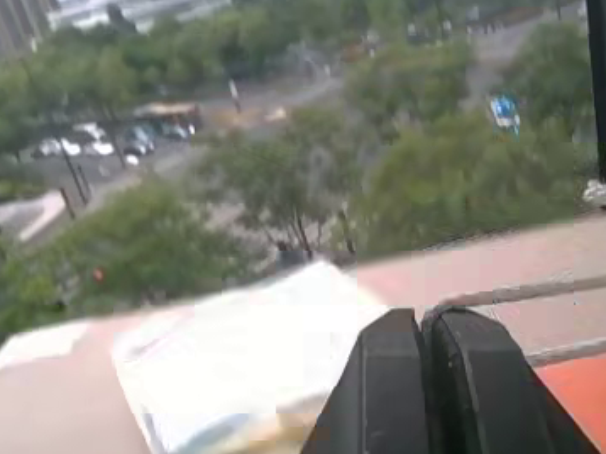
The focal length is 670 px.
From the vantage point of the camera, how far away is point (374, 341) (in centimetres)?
8.3

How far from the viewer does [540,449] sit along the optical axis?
6.4cm

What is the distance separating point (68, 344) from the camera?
662 mm

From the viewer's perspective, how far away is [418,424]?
0.07 m

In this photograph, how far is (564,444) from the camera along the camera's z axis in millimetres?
65

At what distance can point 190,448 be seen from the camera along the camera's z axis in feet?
1.21

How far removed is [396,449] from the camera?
0.06m

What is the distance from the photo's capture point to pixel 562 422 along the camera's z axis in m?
0.07

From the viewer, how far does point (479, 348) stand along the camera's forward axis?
78 mm
